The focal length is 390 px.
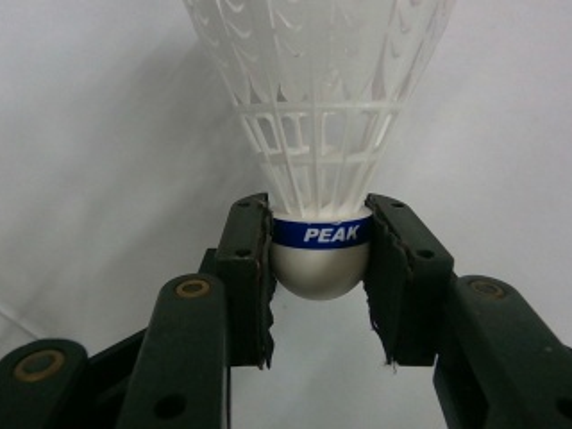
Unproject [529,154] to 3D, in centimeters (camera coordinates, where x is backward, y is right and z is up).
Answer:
(-15.0, 9.4, 2.3)

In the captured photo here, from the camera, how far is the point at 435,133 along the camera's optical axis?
0.474 feet

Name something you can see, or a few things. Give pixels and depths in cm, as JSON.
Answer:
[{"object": "white plastic shuttlecock", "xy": [319, 108], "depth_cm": 6.6}]

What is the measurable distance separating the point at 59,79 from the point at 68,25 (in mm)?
18

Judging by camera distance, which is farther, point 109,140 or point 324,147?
point 109,140

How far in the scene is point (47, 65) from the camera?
12.7 cm

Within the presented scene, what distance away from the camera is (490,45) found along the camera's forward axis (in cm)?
14.6

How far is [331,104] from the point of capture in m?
0.065

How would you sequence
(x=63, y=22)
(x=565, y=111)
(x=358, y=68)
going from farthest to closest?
(x=565, y=111) > (x=63, y=22) > (x=358, y=68)

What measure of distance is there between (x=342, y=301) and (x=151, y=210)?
0.076m

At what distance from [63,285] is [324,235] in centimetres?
10.1

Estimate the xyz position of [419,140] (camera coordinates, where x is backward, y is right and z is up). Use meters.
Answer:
(-0.144, 0.049, 0.027)

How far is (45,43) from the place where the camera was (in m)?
0.126

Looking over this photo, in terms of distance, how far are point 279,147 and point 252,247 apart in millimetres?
19

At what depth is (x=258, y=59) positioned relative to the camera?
0.063m

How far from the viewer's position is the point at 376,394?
0.482 ft

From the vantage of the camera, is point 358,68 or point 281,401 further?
point 281,401

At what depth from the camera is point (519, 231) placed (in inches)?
5.95
